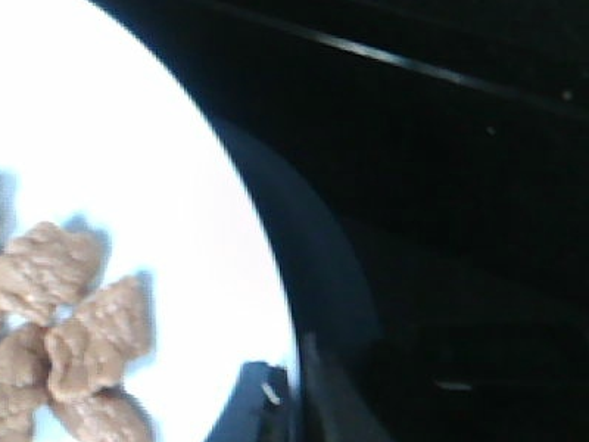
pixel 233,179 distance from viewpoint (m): 0.120
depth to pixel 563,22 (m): 0.154
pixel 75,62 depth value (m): 0.130
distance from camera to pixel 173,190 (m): 0.130
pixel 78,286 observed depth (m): 0.141
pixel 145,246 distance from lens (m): 0.136
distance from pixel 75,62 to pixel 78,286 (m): 0.043
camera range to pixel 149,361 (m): 0.138
